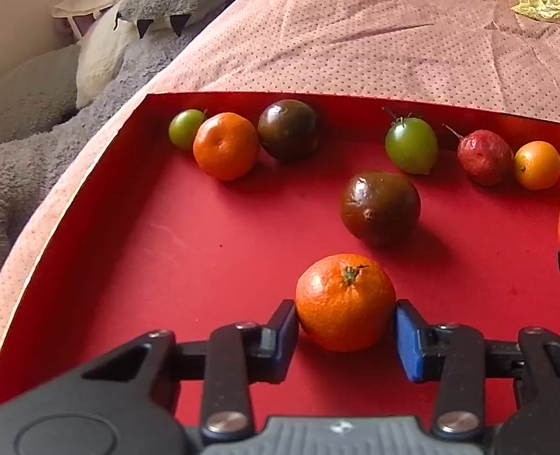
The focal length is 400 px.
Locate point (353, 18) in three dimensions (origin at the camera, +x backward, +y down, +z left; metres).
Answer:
(-0.348, -0.207, -0.067)

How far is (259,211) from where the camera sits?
0.222 m

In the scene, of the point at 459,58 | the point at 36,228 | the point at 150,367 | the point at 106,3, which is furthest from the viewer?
the point at 106,3

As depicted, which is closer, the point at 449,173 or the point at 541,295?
the point at 541,295

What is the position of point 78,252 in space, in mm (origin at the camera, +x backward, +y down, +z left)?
(-204, 15, 115)

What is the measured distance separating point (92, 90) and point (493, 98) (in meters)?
0.797

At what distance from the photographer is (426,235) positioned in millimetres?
202

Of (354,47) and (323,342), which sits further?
(354,47)

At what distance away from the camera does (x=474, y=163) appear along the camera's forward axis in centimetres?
20.6

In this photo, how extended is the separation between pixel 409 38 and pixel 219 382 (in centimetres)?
34.6

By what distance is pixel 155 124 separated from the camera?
0.265 metres

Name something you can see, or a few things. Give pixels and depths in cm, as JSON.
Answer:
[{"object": "red tray", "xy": [210, 247], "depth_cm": 21.1}, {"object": "small green fruit", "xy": [186, 128], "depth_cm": 24.7}, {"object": "dark brown fruit", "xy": [380, 207], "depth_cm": 17.9}, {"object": "dark red fruit", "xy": [484, 150], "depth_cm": 20.2}, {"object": "stemmed orange tangerine", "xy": [345, 303], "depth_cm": 13.9}]

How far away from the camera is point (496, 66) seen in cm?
29.4

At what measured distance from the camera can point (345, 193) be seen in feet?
0.623

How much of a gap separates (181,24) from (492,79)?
2.021 ft

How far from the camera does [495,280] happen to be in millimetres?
180

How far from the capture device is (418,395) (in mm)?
153

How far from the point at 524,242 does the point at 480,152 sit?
5.8cm
